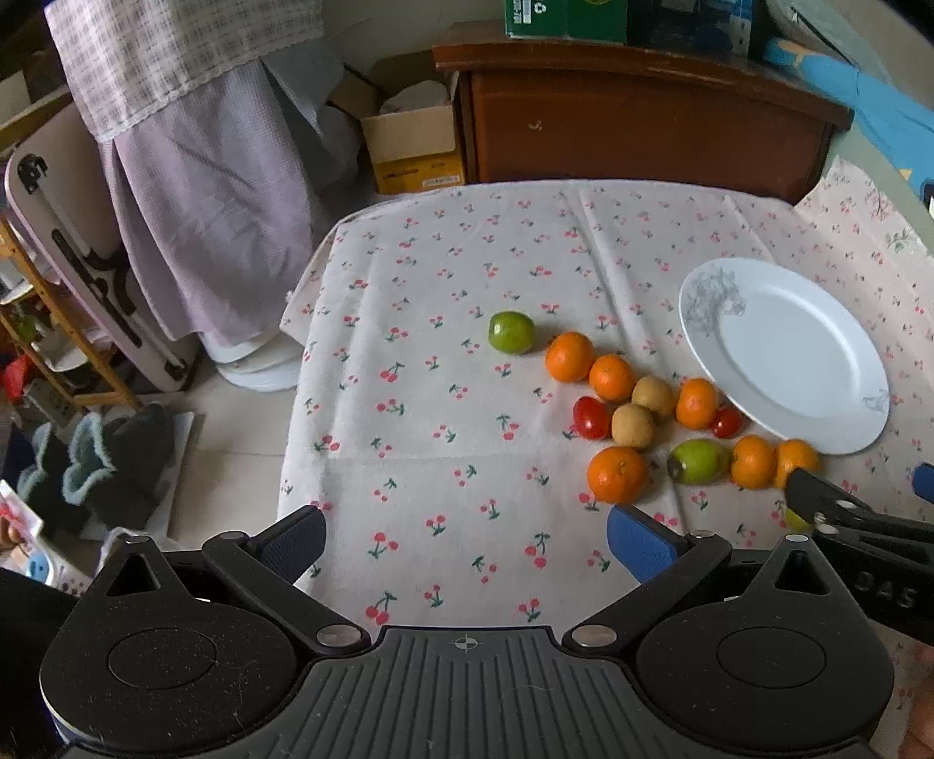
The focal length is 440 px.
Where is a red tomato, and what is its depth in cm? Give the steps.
Pixel: (591, 417)
Opposite edges: (572, 418), (610, 418)
Size in the image = 610 - 572 = 38 px
Real size: about 2.2 cm
Distance = focal length * real size / size in the image = 440 * 2.2 / 38 = 25.5 cm
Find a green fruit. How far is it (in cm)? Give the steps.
Pixel: (511, 327)
Opposite edges: (488, 332), (535, 332)
Size in the image = 535 - 488 = 47 px
Real size: about 3.0 cm
Distance = focal length * real size / size in the image = 440 * 3.0 / 47 = 28.1 cm
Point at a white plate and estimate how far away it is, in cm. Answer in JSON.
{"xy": [773, 341], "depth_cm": 27.7}
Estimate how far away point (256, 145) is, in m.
0.410
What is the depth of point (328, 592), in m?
0.203
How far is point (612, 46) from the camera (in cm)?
28.3
